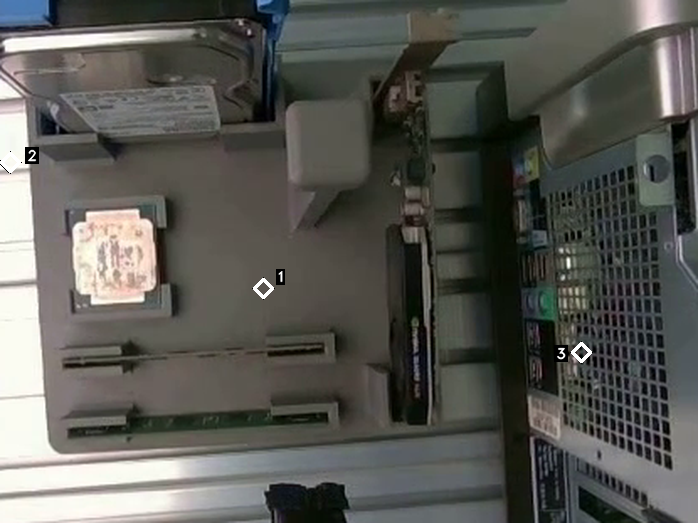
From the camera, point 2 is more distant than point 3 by 0.046 m.
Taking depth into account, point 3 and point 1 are 0.161 m apart.
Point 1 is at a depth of 0.359 m.
